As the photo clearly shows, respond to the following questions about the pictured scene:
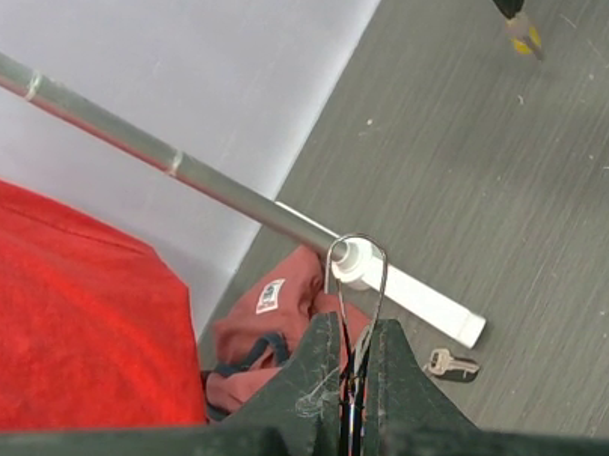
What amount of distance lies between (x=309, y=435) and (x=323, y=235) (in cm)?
53.4

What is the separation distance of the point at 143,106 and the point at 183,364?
0.338 meters

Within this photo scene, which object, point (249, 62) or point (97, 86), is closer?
point (97, 86)

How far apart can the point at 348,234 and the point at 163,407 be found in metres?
0.290

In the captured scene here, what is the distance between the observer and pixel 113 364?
0.512 meters

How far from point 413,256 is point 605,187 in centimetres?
20.1

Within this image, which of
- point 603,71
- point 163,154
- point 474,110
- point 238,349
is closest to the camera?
point 163,154

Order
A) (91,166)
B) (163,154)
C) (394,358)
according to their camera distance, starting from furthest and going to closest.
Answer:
1. (91,166)
2. (163,154)
3. (394,358)

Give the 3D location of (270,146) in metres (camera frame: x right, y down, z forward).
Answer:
(-0.045, -0.112, 0.837)

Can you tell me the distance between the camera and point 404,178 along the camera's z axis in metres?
0.666

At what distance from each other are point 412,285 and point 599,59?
0.278 m

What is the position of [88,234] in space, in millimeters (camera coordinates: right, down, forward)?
(-208, 7, 593)

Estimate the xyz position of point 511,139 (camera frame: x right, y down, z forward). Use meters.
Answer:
(0.207, -0.089, 0.579)

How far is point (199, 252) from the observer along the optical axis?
82.9 centimetres

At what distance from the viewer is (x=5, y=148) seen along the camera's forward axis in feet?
2.215

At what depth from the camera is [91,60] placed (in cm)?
69.4

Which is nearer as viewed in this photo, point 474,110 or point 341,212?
point 474,110

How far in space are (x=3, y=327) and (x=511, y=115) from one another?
0.496m

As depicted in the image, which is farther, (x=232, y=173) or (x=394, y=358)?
(x=232, y=173)

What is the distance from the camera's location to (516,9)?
482 millimetres

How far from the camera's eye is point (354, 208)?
0.708 metres

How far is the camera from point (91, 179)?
0.730m

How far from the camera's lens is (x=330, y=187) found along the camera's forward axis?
75.6cm
